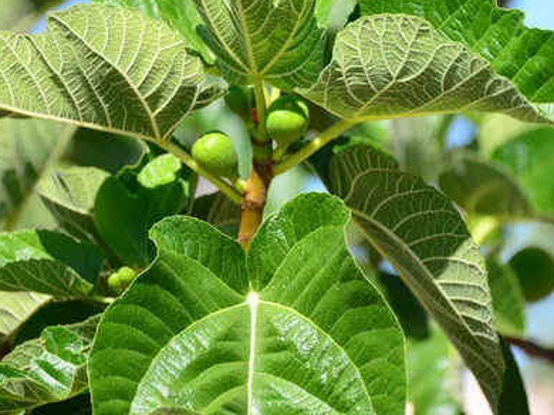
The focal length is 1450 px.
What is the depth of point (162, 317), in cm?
59.2
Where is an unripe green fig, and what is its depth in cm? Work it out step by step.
Position in the image: (536, 273)
Opposite edges: (527, 248), (544, 297)
Size in pixels = sqrt((544 - 527)^2 + (297 - 248)^2) = 52 px
Actual size: about 3.3 cm
Depth = focal length * actual size / size in pixels = 1450 * 3.3 / 52 = 92.0 cm
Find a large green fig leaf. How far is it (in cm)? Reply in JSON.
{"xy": [70, 76], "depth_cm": 63.8}
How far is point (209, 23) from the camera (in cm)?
63.9
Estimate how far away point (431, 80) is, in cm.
60.8
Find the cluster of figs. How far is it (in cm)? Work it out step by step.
Position in the image: (243, 107)
Opposite edges: (195, 158), (304, 104)
Size in pixels = sqrt((304 - 195)^2 + (158 - 104)^2) = 122 px
Actual size: about 5.5 cm
Depth = focal length * actual size / size in pixels = 1450 * 5.5 / 122 = 65.4 cm
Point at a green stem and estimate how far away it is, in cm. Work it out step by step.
Position in the image: (202, 171)
Opposite edges: (161, 141), (242, 201)
Size in pixels = sqrt((242 - 161)^2 + (201 - 141)^2) = 101 px
Actual size: about 4.7 cm
Depth = focal length * actual size / size in pixels = 1450 * 4.7 / 101 = 67.5 cm
